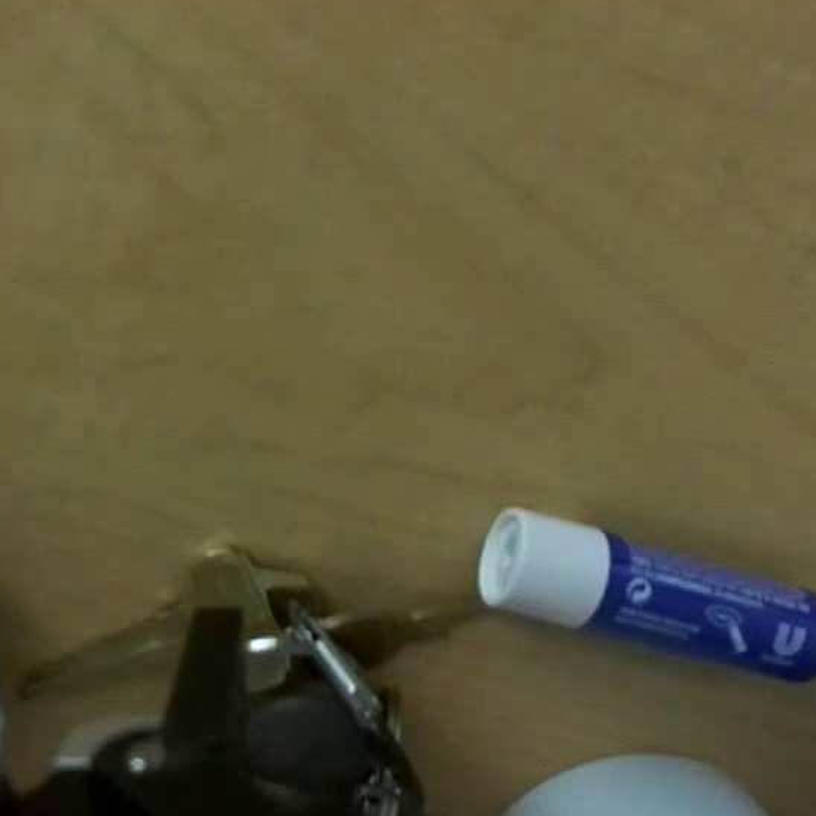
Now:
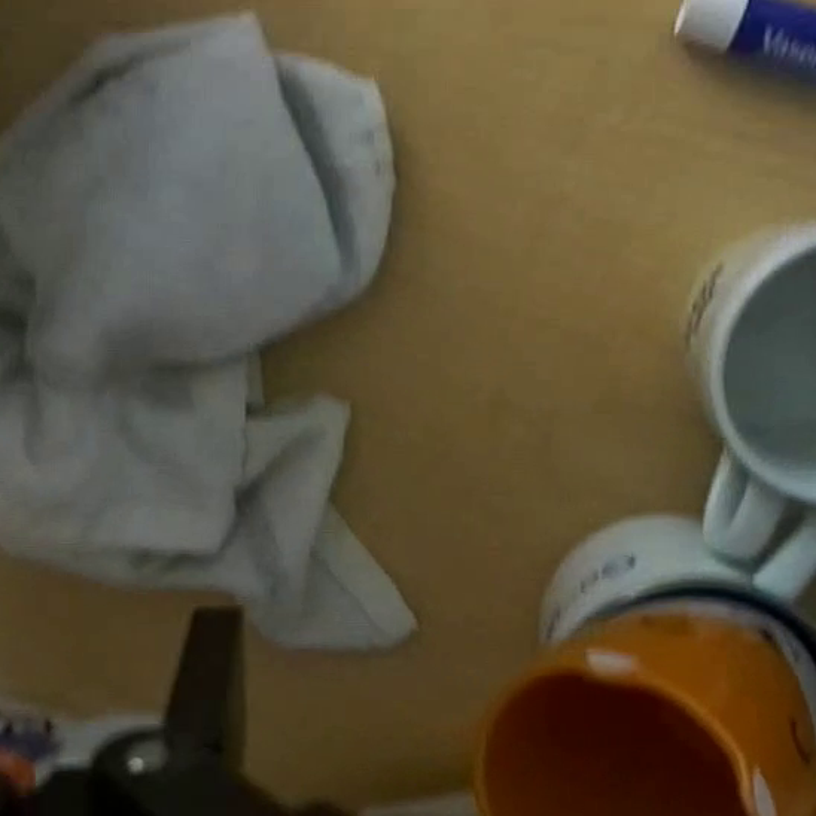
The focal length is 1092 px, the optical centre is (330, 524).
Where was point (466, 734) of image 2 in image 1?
out of view
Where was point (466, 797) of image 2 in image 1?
out of view
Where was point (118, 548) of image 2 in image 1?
out of view
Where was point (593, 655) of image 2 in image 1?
out of view
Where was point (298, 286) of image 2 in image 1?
out of view
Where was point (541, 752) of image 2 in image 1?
out of view
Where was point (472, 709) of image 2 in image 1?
out of view
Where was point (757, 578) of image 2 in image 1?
out of view
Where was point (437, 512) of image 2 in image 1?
out of view
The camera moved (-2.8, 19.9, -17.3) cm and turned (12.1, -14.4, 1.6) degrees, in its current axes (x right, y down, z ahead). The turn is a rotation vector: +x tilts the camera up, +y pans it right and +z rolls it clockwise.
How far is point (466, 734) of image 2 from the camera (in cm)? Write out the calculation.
Match in image 1: out of view, so can't triangulate
Depth by eye ≈ 44.4 cm
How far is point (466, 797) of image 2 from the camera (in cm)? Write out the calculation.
Match in image 1: out of view, so can't triangulate
Depth by eye ≈ 43.1 cm
